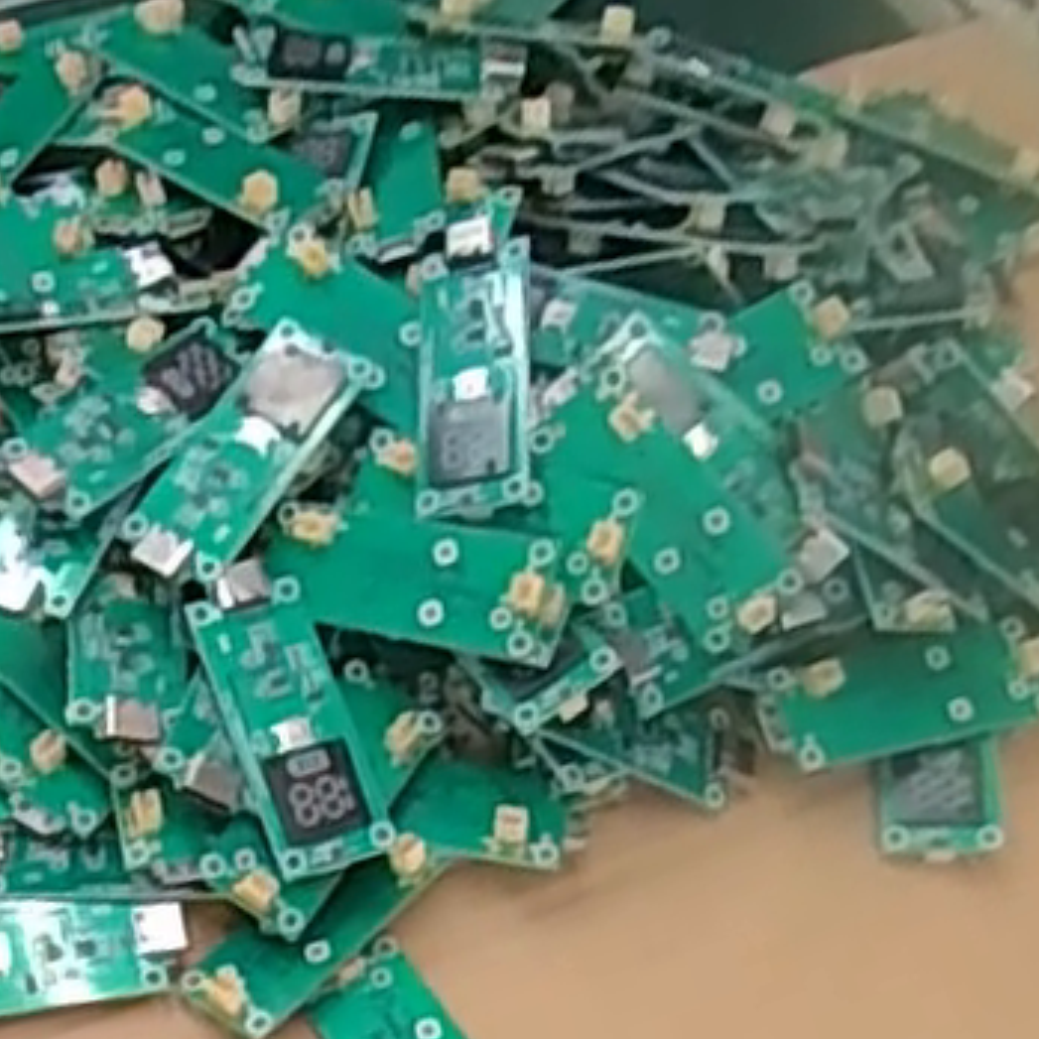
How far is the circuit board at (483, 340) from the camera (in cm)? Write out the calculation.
Endpoints: (479, 205), (487, 517)
Real size ≈ 5.1 cm
Size in pixels = √((487 − 479)² + (517 − 205)²) = 312 px
Focal length ≈ 1890 px
Distance = focal length × real size ÷ size in pixels = 1890 × 5.1 ÷ 312 = 30.9 cm
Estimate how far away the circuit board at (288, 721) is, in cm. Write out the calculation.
Endpoints: (210, 600), (335, 873)
Real size ≈ 4.7 cm
Size in pixels = √((335 − 210)² + (873 − 600)²) = 300 px
Distance = focal length × real size ÷ size in pixels = 1890 × 4.7 ÷ 300 = 29.6 cm
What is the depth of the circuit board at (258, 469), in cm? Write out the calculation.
Endpoints: (334, 348), (155, 576)
Real size ≈ 4.7 cm
Size in pixels = √((334 − 155)² + (576 − 348)²) = 290 px
Distance = focal length × real size ÷ size in pixels = 1890 × 4.7 ÷ 290 = 30.6 cm
